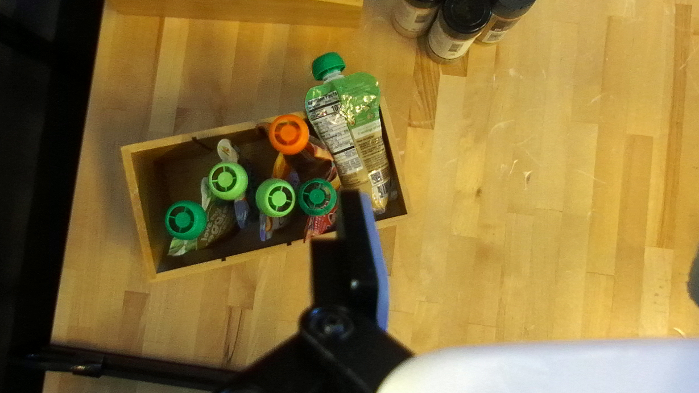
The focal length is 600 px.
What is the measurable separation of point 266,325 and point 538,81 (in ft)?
1.276

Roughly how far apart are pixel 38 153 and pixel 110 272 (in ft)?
1.086

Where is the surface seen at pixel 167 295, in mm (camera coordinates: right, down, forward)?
(-196, 107, 629)

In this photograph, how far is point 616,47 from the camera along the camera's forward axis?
0.664m

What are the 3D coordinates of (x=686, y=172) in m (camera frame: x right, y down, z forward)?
(0.346, -0.026, 0.658)

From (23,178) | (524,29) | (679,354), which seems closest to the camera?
(679,354)

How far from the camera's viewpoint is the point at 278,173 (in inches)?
24.14

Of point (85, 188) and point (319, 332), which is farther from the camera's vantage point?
point (85, 188)

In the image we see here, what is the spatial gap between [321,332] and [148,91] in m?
0.595

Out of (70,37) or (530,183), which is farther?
(70,37)

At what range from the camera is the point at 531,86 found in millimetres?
658

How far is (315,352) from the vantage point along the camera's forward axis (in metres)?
0.102

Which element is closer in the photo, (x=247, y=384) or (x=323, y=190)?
(x=247, y=384)

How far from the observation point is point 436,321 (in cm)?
63.7

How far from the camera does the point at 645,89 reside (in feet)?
2.174

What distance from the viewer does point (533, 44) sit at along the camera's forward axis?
0.661 metres

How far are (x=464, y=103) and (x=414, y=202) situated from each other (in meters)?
0.119

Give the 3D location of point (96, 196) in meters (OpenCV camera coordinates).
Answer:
(-0.278, 0.000, 0.632)

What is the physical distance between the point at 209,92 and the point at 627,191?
45.4 cm

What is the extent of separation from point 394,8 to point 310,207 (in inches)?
9.07

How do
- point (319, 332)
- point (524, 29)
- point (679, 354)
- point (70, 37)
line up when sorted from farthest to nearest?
1. point (70, 37)
2. point (524, 29)
3. point (319, 332)
4. point (679, 354)

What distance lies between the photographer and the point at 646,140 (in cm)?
65.9

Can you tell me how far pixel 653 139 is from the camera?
0.659 metres
